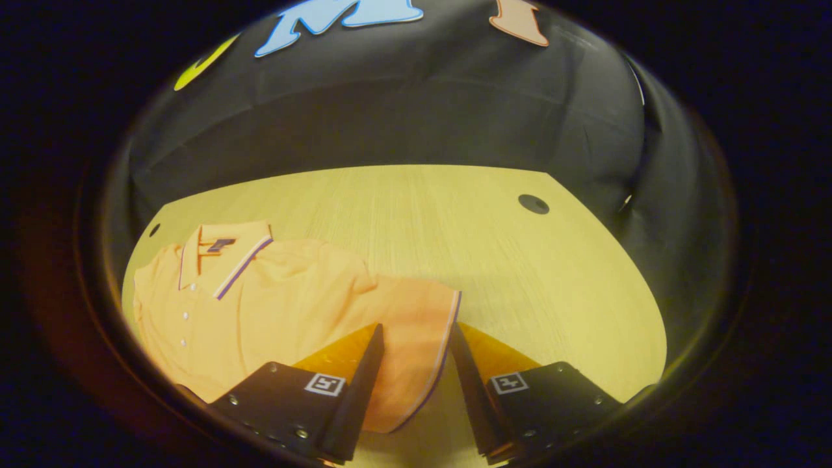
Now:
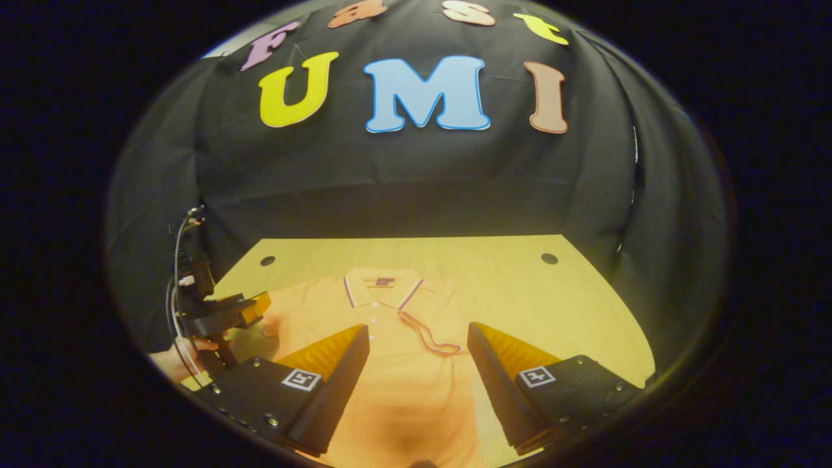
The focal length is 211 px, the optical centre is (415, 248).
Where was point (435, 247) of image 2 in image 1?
[318, 182]
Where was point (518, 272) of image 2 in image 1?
[463, 225]
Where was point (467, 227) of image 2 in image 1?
[382, 151]
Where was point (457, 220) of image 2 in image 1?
[364, 139]
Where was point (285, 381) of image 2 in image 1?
on the gripper
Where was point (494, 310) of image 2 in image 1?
[382, 319]
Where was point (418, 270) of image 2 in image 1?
[268, 222]
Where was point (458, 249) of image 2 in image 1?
[355, 183]
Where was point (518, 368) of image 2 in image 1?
on the gripper
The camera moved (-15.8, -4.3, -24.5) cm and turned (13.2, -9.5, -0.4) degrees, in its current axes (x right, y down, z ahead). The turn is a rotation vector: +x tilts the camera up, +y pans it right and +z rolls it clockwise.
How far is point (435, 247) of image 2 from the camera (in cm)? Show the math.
Same point in image 1: (318, 182)
Lens distortion: too large to triangulate
Depth ≈ 58.2 cm
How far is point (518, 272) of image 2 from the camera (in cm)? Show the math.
Same point in image 1: (463, 225)
Lens distortion: too large to triangulate
Depth ≈ 47.0 cm
